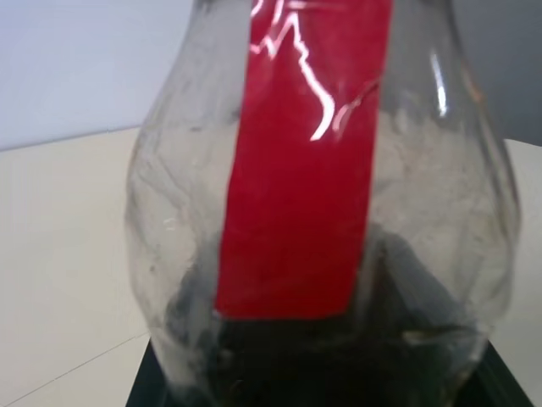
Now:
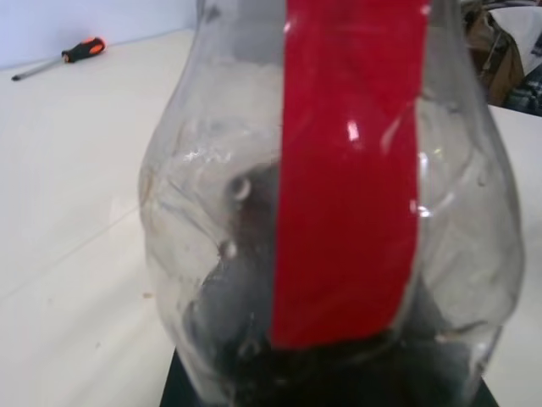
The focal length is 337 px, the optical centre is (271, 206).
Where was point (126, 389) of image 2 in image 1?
out of view
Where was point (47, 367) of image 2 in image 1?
out of view
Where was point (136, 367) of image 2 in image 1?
out of view
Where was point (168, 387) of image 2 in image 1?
on the gripper
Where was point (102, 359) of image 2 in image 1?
out of view
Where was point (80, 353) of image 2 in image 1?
out of view
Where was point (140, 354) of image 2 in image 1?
out of view
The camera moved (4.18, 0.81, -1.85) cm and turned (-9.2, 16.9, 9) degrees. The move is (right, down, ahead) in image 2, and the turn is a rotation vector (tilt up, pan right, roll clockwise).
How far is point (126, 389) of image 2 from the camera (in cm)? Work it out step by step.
Match in image 1: out of view, so can't triangulate
Depth by eye ≈ 17.8 cm
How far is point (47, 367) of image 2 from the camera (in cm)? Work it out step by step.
Match in image 1: out of view, so can't triangulate
Depth by eye ≈ 18.3 cm
